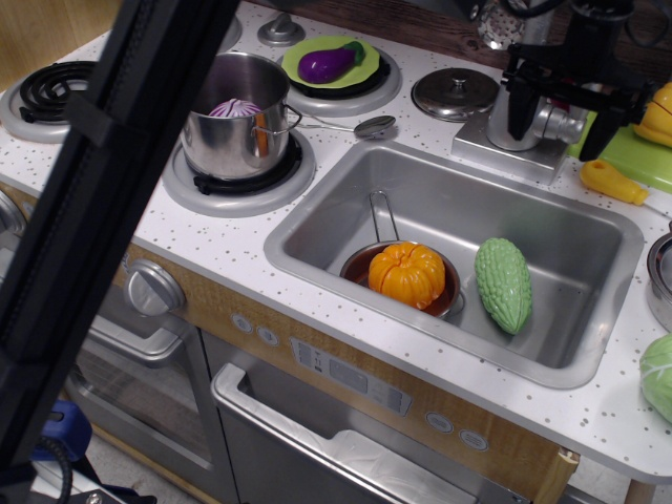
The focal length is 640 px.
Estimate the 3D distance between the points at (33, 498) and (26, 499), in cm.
0.2
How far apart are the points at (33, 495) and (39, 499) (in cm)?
0.4
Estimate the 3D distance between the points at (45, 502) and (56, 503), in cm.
0.4
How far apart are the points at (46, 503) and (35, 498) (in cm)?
0.6
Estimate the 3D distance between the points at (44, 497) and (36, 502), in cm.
0.3
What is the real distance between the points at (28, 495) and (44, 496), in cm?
0.7
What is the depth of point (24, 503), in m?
0.26
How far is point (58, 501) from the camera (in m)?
0.26
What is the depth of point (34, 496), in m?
0.26
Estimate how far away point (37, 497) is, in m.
0.26
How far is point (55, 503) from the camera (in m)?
0.26
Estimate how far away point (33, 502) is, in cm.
26.0
